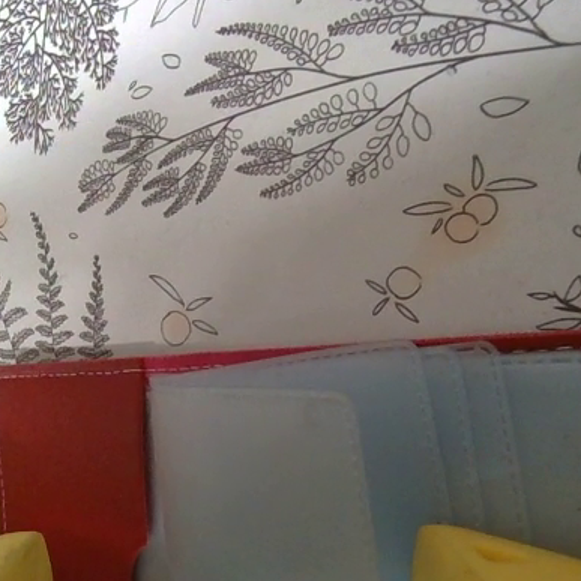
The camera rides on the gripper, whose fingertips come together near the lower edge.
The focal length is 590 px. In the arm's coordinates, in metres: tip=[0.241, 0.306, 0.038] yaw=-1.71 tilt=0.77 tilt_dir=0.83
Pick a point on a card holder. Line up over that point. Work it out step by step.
Card holder: pixel (258, 469)
Where the gripper would land: (272, 534)
Error right in the image: about -0.003 m
Error up in the image: about 0.011 m
Image right, in the arm's axes = (cos(yaw), sin(yaw)) = (cos(-1.71), sin(-1.71)) = (-0.139, -0.990)
Image up, in the arm's axes = (-sin(yaw), cos(yaw)) = (0.990, -0.139)
Move = error right * image right + error up * image up = -0.003 * (-0.139, -0.990) + 0.011 * (0.990, -0.139) = (0.011, 0.001) m
Target = tip + move = (0.241, 0.306) + (0.011, 0.001) = (0.252, 0.307) m
Distance to move = sqrt(0.011^2 + 0.001^2) = 0.011 m
Already lined up (within 0.02 m)? 0.011 < 0.02, so yes
